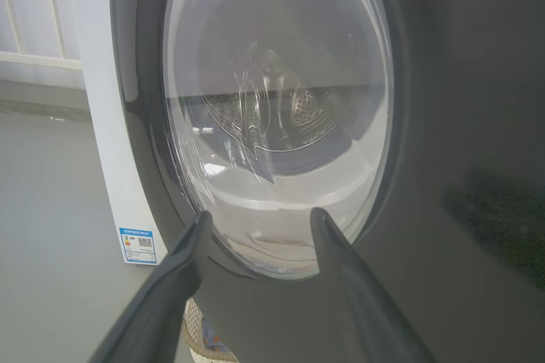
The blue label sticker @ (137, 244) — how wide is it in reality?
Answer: 7.1 cm
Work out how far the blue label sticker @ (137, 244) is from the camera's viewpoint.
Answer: 53.7 cm
